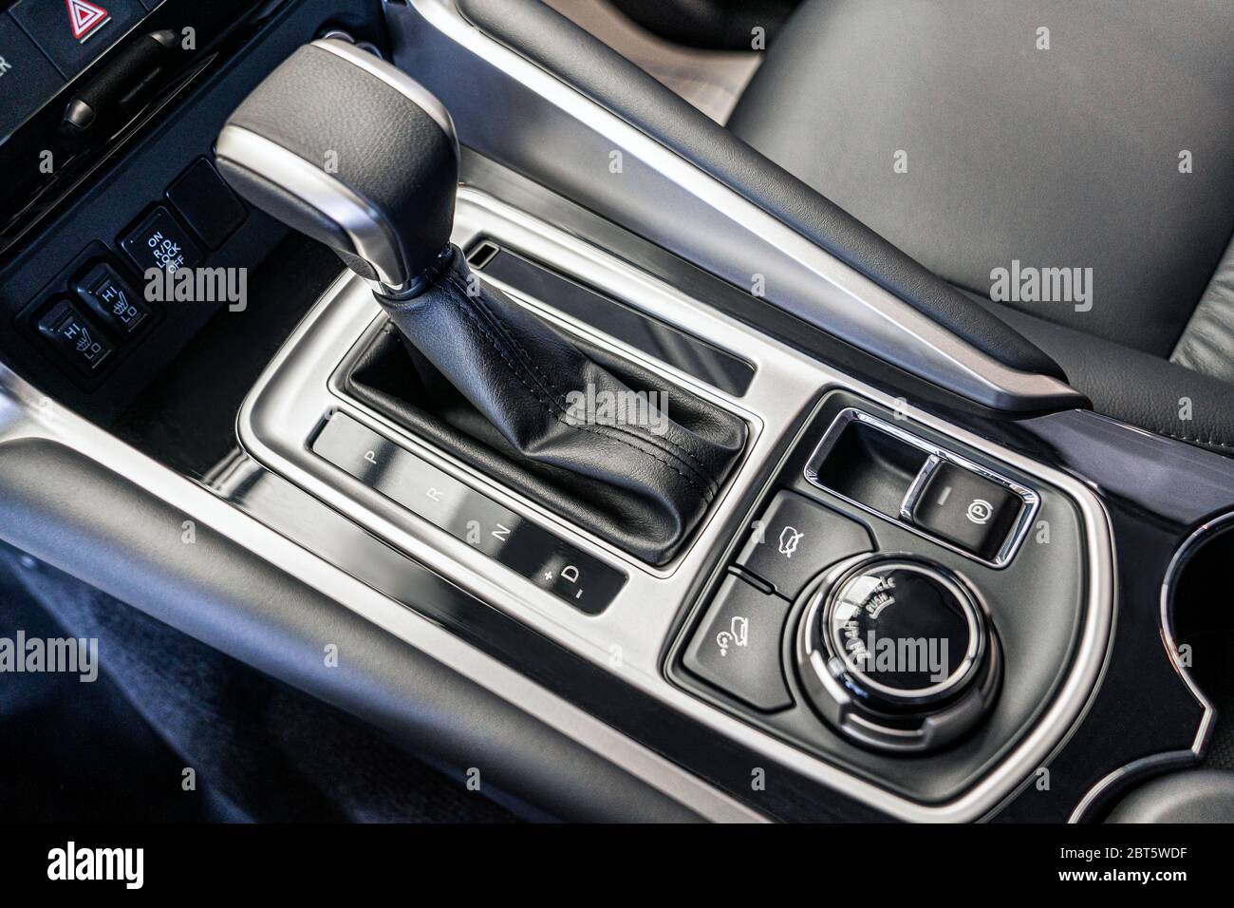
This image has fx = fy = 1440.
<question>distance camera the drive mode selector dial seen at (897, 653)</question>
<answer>Roughly 42.3 cm</answer>
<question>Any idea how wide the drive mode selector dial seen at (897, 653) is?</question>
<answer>Roughly 6.1 cm</answer>
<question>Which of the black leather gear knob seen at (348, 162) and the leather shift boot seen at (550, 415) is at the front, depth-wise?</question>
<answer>The black leather gear knob</answer>
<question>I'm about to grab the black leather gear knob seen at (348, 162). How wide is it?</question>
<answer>Roughly 6.5 cm</answer>
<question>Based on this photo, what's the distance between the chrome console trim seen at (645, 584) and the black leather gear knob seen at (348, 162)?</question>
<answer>Roughly 15.9 cm</answer>
